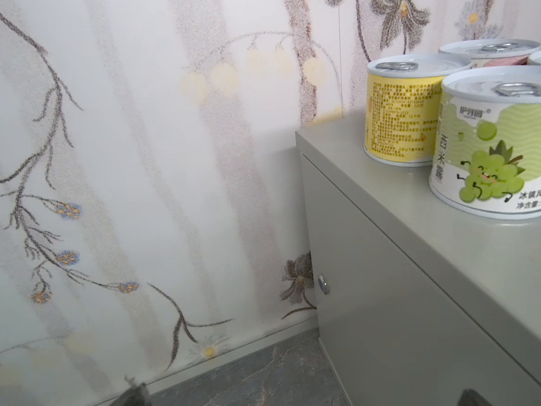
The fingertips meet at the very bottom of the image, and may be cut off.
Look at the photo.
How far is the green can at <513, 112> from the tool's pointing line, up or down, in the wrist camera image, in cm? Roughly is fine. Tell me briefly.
The green can at <513, 112> is 6 centimetres up.
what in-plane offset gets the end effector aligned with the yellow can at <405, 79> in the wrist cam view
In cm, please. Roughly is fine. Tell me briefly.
Just 7 centimetres to the right and 7 centimetres up.
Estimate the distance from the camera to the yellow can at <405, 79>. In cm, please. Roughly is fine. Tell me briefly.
About 21 centimetres from the camera.
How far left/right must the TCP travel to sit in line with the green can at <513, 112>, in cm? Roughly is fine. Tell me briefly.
11 centimetres to the right, roughly.
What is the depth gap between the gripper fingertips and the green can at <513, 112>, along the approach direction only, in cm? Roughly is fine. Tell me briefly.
Around 9 centimetres to go.
